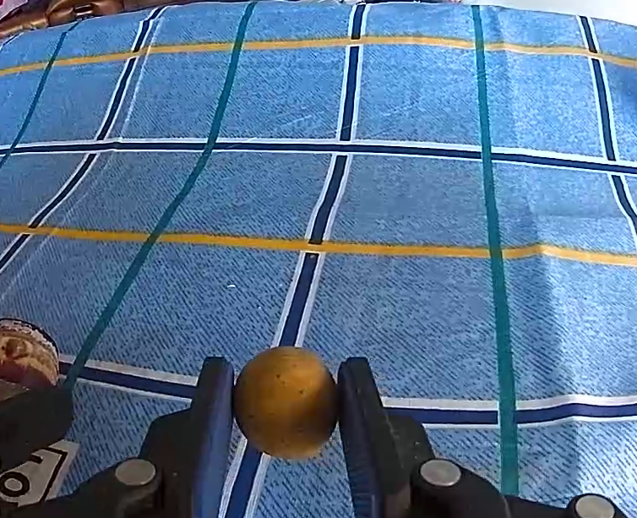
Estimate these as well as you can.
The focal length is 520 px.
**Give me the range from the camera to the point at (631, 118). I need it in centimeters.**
about 26.5 cm

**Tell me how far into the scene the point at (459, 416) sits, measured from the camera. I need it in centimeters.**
about 15.8 cm

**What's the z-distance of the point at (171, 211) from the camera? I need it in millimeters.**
about 254 mm

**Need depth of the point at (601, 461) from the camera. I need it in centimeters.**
about 13.6 cm

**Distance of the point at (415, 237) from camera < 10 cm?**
nope

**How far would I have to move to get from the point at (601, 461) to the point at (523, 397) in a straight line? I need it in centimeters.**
about 3.5 cm

